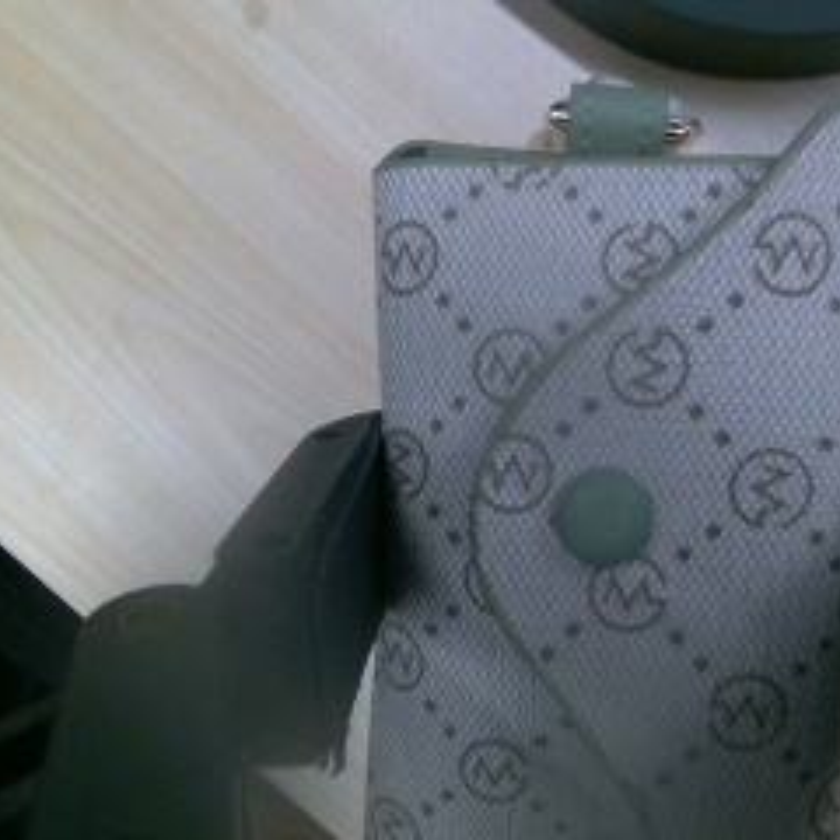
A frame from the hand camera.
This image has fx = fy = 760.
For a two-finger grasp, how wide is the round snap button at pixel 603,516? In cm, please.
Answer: 1.0 cm
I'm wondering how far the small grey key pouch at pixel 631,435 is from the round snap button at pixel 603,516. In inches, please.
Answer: 0.3 in
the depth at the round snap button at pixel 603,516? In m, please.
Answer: 0.077 m
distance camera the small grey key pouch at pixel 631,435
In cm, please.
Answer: 7.6 cm
